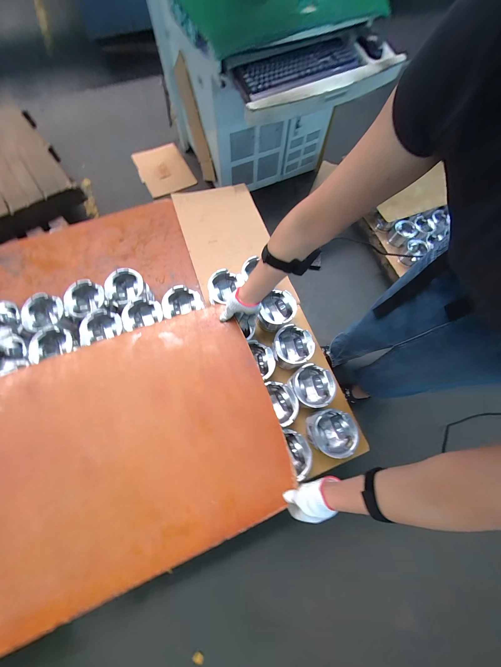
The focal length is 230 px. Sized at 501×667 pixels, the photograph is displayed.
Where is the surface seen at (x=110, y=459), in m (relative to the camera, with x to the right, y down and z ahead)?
(-0.318, 0.287, 0.532)

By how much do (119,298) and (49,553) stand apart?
0.597 m

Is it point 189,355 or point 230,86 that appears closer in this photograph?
point 189,355

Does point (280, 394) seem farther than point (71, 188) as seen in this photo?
No

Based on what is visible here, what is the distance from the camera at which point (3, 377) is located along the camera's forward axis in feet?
1.899

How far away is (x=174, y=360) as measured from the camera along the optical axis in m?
0.596

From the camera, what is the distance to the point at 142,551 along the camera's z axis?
18.68 inches

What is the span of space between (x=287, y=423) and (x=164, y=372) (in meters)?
0.331

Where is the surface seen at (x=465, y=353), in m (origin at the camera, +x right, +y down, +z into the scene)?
(0.460, 0.042, 0.502)

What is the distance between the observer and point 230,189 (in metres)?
0.942

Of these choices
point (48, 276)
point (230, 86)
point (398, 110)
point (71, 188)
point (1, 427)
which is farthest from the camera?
point (71, 188)

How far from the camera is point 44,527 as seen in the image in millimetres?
492

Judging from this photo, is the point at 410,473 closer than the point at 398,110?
No

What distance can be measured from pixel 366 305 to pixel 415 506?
1.299m

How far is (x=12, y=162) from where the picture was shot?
1.258 m

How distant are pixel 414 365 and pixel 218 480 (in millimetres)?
572

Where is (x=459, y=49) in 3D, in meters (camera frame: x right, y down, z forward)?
(0.148, -0.200, 0.166)

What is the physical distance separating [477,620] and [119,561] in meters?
1.628

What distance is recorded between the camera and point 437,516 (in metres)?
0.278

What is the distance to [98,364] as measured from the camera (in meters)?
0.588

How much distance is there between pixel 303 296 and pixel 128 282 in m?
0.934

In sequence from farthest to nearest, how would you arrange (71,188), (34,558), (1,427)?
(71,188) > (1,427) > (34,558)

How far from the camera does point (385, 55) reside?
0.886 m
